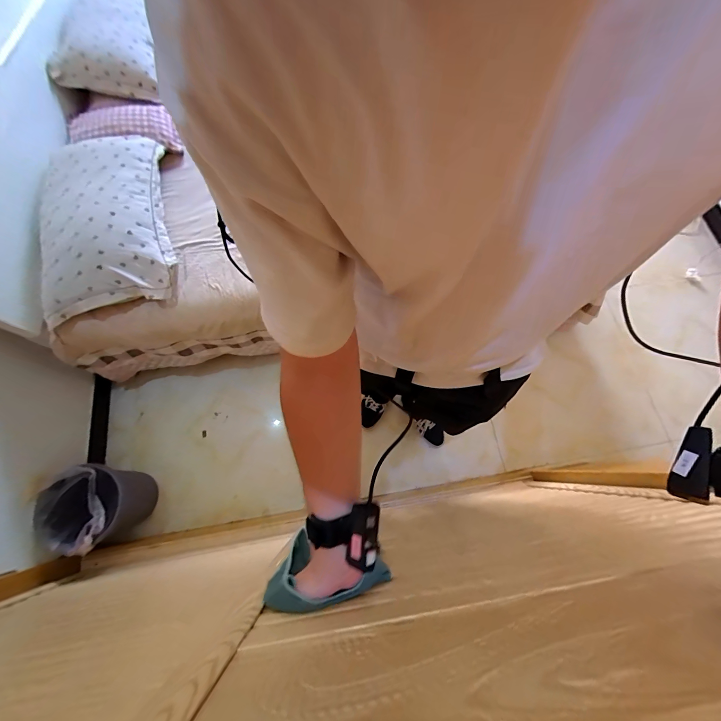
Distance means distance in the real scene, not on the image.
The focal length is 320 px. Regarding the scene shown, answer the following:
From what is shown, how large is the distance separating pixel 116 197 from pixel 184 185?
0.249 metres

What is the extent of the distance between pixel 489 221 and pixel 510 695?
0.340 metres

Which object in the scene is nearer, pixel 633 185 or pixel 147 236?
pixel 633 185

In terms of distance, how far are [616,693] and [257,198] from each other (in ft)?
1.370

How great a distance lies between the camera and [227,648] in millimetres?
338

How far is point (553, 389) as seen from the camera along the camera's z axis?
143.4 cm

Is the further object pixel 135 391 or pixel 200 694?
pixel 135 391

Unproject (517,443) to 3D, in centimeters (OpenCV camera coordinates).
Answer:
(67.5, 35.8, 138.2)

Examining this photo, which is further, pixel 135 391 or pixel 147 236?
pixel 135 391

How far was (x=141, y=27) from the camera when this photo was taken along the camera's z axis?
1.312 m

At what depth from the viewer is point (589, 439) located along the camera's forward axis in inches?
53.75

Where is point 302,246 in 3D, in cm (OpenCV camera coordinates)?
(-4.7, -9.3, 26.1)

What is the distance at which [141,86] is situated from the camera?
4.359 feet

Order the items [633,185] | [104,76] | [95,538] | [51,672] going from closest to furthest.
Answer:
[633,185] → [51,672] → [95,538] → [104,76]

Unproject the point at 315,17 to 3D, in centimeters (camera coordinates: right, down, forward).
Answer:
(-2.4, -17.9, 16.7)

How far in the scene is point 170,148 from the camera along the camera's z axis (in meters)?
1.238

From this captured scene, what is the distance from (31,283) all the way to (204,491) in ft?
2.898

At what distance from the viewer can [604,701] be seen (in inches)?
8.27

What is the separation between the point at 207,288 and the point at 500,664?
114.2cm

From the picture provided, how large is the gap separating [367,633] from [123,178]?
4.566ft

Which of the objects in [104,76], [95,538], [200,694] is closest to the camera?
[200,694]

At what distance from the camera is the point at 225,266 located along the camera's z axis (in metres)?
1.108

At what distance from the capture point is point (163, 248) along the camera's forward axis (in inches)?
41.16
